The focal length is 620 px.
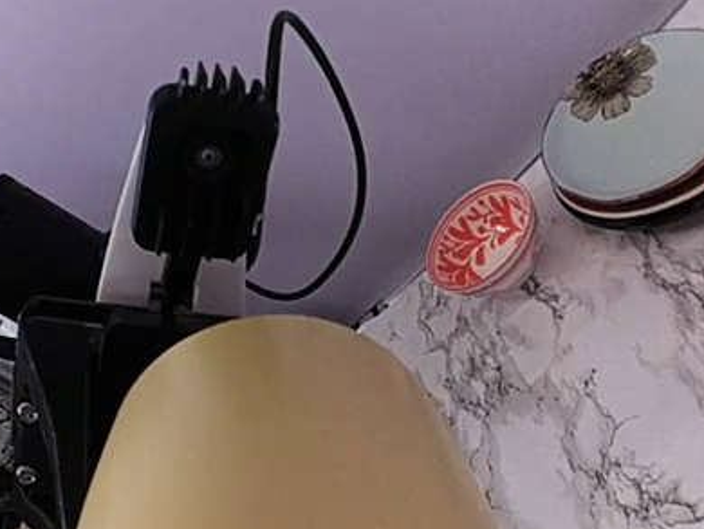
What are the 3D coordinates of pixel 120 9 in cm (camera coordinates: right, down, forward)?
(-21.7, -24.8, 53.6)

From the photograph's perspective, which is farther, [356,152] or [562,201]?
[356,152]

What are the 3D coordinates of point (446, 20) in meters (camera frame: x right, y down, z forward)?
(0.103, -0.252, 0.612)

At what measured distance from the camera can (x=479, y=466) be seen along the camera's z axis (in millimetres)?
463

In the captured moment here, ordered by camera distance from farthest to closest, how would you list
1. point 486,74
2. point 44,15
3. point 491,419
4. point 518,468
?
point 486,74
point 44,15
point 491,419
point 518,468

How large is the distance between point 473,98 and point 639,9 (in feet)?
0.790

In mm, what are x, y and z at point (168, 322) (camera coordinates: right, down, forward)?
(-55, 18, 183)

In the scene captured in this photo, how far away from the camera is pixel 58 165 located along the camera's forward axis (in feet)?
1.956

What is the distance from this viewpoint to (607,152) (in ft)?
1.636

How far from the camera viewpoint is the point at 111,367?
17.5cm

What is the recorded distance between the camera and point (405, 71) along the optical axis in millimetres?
629

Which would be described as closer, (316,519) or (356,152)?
(316,519)

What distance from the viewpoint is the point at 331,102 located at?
2.060 feet

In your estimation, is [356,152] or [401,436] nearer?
[401,436]

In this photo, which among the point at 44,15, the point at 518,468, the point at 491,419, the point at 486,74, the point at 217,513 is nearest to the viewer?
the point at 217,513

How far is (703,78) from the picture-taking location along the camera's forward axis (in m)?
0.450

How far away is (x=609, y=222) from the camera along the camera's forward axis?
0.458m

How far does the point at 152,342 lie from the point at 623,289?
388mm

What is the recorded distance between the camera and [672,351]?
0.392 meters

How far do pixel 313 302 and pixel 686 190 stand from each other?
45.8 cm

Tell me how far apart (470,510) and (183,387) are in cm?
5.0

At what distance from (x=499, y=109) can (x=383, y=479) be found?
0.641 m

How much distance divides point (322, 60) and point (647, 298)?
0.379 metres
